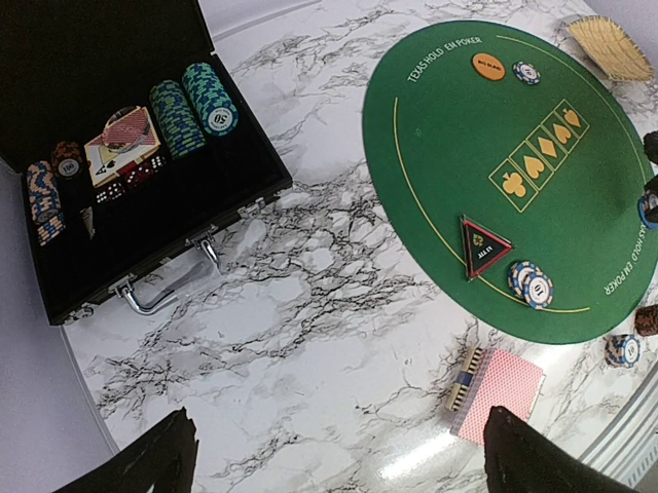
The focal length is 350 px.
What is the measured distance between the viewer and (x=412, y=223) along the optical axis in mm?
346

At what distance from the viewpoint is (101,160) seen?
32.1 centimetres

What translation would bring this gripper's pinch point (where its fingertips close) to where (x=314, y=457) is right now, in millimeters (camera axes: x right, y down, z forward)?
(-21, 141, 197)

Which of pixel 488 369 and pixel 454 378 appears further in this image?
pixel 454 378

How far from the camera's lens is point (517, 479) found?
0.073m

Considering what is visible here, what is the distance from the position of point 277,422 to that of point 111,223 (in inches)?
10.53

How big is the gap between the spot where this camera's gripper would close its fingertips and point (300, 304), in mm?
234

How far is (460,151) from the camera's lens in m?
0.369

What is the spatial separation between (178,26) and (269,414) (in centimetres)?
42.1

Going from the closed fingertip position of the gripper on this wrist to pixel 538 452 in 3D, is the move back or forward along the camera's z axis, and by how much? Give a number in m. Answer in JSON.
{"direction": "back", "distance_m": 0.031}

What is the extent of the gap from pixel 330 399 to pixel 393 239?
0.545 feet

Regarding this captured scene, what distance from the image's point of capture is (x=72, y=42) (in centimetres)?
23.6

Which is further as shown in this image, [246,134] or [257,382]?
[246,134]

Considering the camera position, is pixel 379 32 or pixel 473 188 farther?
pixel 379 32

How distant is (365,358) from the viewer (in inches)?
12.39

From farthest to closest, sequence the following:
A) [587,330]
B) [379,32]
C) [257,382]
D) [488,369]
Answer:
[379,32] > [587,330] > [257,382] > [488,369]

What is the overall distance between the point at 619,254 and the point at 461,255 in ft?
0.804

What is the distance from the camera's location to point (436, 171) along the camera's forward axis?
0.361m

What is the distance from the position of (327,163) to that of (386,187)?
67 mm

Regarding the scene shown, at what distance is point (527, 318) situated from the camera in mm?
327

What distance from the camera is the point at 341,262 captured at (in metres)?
0.335

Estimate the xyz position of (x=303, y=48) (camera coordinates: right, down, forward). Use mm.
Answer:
(-41, -267, 399)

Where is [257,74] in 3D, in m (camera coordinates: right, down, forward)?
(-0.097, -0.222, 0.385)

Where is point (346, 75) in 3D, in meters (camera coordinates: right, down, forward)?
(0.014, -0.219, 0.389)

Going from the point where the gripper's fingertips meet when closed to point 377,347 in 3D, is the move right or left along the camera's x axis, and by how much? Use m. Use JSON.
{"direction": "right", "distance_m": 0.039}

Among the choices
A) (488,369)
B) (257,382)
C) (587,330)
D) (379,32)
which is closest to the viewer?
(488,369)

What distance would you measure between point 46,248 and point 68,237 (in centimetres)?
2.9
